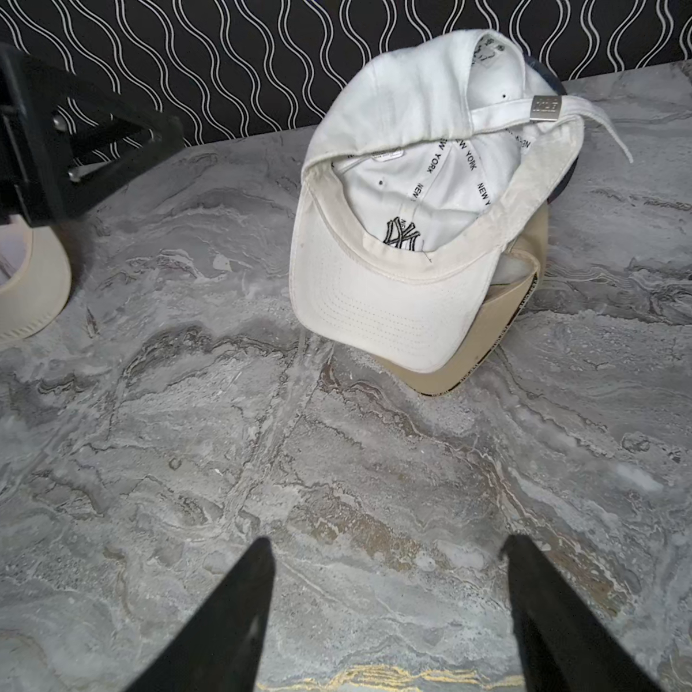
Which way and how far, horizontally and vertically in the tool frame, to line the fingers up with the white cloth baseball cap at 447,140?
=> Right: 0.039 metres and up: 0.082 metres.
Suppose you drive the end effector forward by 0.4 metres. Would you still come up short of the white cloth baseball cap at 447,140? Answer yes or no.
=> No.
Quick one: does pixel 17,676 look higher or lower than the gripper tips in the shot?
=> Lower.
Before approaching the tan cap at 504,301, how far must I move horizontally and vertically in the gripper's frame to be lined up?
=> Right: 0.085 metres and down: 0.024 metres.
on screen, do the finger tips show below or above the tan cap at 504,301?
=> Below.
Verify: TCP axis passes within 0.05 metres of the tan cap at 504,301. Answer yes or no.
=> No.
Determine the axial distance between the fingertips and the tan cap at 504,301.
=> 0.225 metres.
